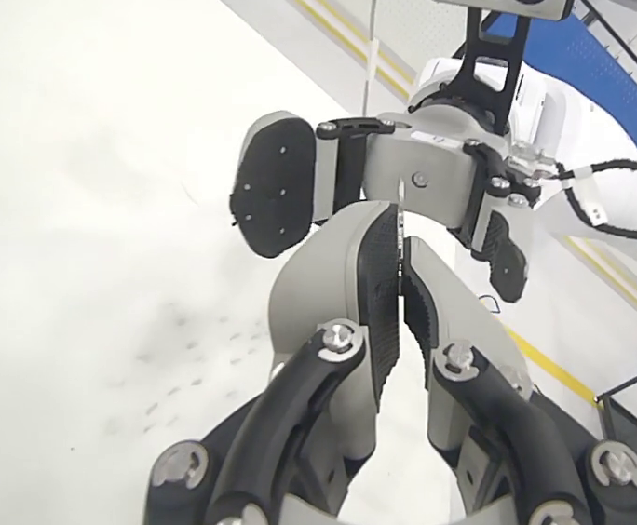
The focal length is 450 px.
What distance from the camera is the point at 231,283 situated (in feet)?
1.145

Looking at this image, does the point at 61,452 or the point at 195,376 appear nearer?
the point at 61,452

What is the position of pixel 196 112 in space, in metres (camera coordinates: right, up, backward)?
(-0.114, 0.142, -0.442)

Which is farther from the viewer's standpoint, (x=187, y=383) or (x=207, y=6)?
(x=207, y=6)

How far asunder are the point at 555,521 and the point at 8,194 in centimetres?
32.7

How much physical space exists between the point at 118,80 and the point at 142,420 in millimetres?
289

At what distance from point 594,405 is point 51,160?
98.50 inches

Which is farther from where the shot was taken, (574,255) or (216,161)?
(574,255)

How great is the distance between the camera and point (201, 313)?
31.9 centimetres

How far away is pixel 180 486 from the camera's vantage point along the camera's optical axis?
72 millimetres

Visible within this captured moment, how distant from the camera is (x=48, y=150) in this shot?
326 mm

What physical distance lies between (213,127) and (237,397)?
0.870 feet

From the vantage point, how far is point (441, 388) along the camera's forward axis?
90mm

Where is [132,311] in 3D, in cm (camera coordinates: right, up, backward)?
(-11.0, -2.9, -29.3)

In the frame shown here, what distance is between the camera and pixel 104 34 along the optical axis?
16.85 inches

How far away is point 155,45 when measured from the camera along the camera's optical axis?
465mm

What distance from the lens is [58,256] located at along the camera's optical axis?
0.288 m

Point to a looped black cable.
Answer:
(630, 200)
